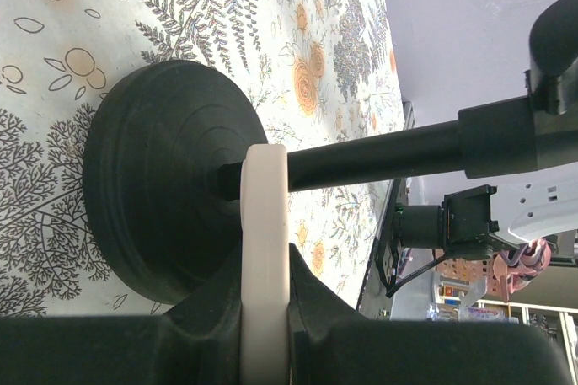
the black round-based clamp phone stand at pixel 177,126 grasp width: 56 mm.
